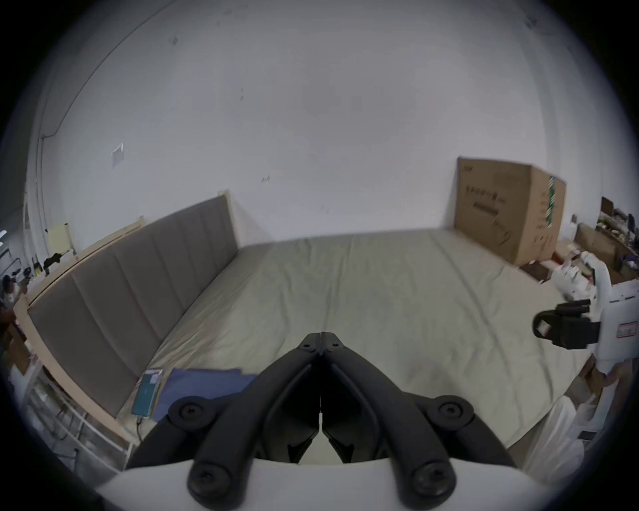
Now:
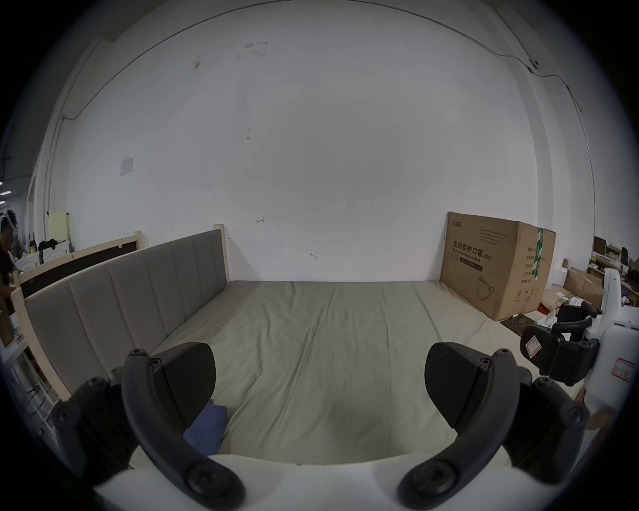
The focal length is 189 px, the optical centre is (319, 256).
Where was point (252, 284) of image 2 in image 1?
[264, 246]
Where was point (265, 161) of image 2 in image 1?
[263, 119]
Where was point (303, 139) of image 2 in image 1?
[300, 93]
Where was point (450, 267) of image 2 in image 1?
[464, 213]
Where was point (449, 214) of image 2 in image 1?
[459, 159]
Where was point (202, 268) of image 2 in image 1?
[212, 236]
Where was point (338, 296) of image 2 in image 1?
[355, 247]
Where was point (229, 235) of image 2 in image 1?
[235, 200]
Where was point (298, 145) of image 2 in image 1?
[295, 99]
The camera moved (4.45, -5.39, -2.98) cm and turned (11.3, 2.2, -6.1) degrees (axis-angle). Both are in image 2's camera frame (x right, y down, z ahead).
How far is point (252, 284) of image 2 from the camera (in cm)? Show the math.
Same point in image 1: (264, 246)
Lens distortion: small
Corrected for the turn = (264, 246) rotated by (-11.3, -2.2, 6.1) degrees = (255, 277)
Shift in y = 277 - 284 = -7 px, too small to triangulate
Depth by eye ≈ 114.1 cm
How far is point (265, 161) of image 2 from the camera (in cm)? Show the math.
Same point in image 1: (263, 119)
Lens distortion: too large to triangulate
Depth by eye ≈ 102.9 cm
